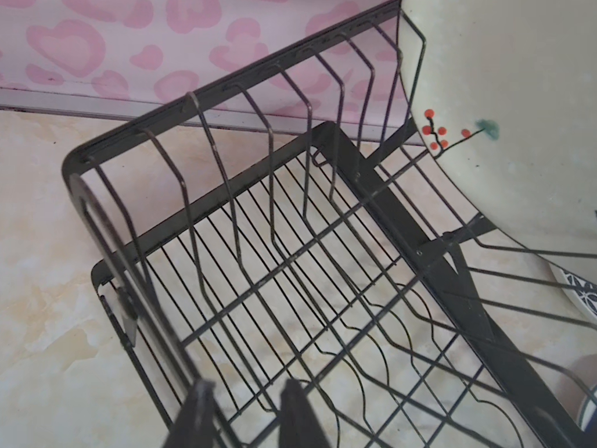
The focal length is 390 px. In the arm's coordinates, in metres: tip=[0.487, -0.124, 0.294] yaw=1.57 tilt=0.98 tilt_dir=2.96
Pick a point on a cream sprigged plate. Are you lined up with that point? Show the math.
Cream sprigged plate: pixel (576, 73)
Where the gripper would land if it went straight down: (163, 399)
Offset right in the picture ≈ 0.152 m
Offset up in the picture ≈ 0.120 m
Picture right, in the arm's axes = (cos(yaw), sin(yaw)) = (cos(1.57), sin(1.57)) = (0.001, 1.000)
Picture up, in the arm's axes = (-sin(yaw), cos(yaw)) = (-1.000, 0.001)
Move = offset right × picture right + offset up × picture up = 0.152 × (0.001, 1.000) + 0.120 × (-1.000, 0.001) = (-0.120, 0.152) m
Goal = tip + move = (0.487, -0.124) + (-0.120, 0.152) = (0.367, 0.028) m
Distance to move = √((-0.120)² + 0.152²) = 0.194 m
Lined up (within 0.02 m)? 0.194 ≥ 0.02, so no
